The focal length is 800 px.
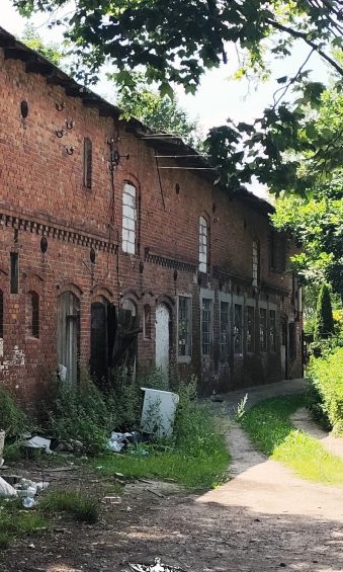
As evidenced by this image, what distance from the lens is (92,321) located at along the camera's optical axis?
54.2ft

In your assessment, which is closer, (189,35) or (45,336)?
(189,35)

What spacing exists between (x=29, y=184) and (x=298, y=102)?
23.7 feet

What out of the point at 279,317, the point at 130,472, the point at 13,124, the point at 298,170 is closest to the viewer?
the point at 298,170

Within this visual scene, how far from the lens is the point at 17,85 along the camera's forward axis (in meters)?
13.7

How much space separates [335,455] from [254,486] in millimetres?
3120

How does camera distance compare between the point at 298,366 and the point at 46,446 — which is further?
the point at 298,366

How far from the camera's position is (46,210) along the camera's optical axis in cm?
1443

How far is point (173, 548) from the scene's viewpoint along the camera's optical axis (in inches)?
278

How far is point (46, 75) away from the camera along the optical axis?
46.6ft

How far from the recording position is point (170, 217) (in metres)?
20.9

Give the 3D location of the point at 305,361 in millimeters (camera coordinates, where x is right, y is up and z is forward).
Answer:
(6688, -3803, 40007)

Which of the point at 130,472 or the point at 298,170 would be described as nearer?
the point at 298,170

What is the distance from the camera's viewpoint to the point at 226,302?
2585cm

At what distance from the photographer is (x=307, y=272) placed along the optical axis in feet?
86.6

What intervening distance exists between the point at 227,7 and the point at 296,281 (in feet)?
99.7

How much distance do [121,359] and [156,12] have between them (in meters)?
10.4

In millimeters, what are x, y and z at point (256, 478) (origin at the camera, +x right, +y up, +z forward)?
(1180, -2670, 11060)

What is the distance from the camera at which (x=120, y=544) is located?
7.16 meters

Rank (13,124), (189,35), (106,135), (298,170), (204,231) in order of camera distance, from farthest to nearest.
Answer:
(204,231) → (106,135) → (13,124) → (298,170) → (189,35)

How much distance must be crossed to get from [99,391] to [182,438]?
2.33 metres

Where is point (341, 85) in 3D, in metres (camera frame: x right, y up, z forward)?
(1.78, 2.10, 8.43)

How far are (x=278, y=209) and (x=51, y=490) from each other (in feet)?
61.6
